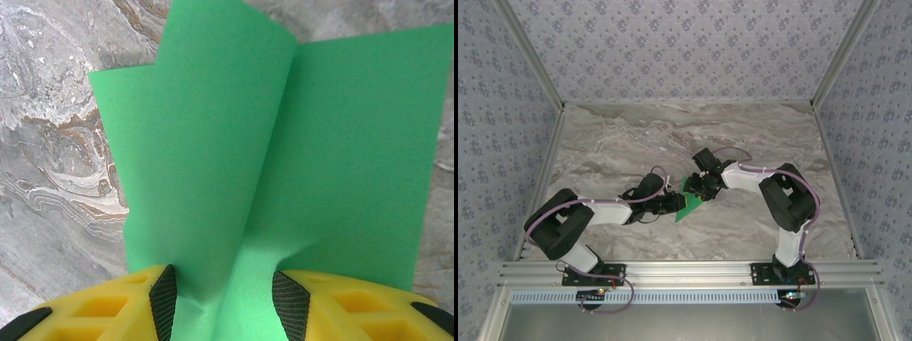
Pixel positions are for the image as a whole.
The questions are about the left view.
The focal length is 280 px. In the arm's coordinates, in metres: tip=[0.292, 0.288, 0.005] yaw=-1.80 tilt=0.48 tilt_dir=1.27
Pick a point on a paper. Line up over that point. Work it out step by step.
Paper: at (284, 142)
Where the gripper would land: (235, 269)
Gap right in the picture ≈ 0.015 m
Gap up in the picture ≈ 0.048 m
Picture right, in the arm's axes = (cos(yaw), sin(yaw)) = (cos(-1.80), sin(-1.80)) = (-0.227, -0.974)
Picture up, in the arm's axes = (-sin(yaw), cos(yaw)) = (0.974, -0.227)
Move = gap right × picture right + gap up × picture up = 0.015 × (-0.227, -0.974) + 0.048 × (0.974, -0.227) = (0.043, -0.026) m
New position = tip + move = (0.292, 0.288) + (0.043, -0.026) = (0.335, 0.262) m
Length of the move = √(0.043² + (-0.026)²) = 0.050 m
Already lined up (within 0.02 m)? 0.050 ≥ 0.02, so no
